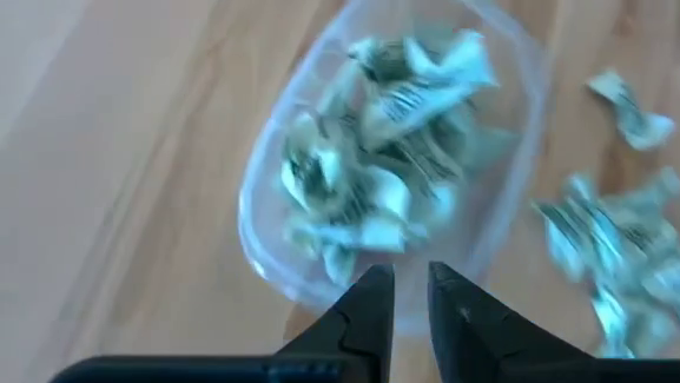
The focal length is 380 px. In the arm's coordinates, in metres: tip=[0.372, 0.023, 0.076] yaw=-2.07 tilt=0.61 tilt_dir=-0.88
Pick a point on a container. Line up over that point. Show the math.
Container: at (323, 59)
Where the gripper would land: (362, 289)
Error right in the picture ≈ -0.022 m
Error up in the picture ≈ 0.112 m
Picture right, in the arm's axes = (cos(yaw), sin(yaw)) = (cos(-2.07), sin(-2.07)) = (-0.479, -0.878)
Picture up, in the arm's axes = (-sin(yaw), cos(yaw)) = (0.878, -0.479)
Move = error right * picture right + error up * picture up = -0.022 * (-0.479, -0.878) + 0.112 * (0.878, -0.479) = (0.109, -0.034) m
Goal = tip + move = (0.372, 0.023) + (0.109, -0.034) = (0.481, -0.011) m
Distance to move = sqrt(0.109^2 + (-0.034)^2) = 0.114 m
Lined up before the move (within 0.02 m)? 0.114 >= 0.02, so no
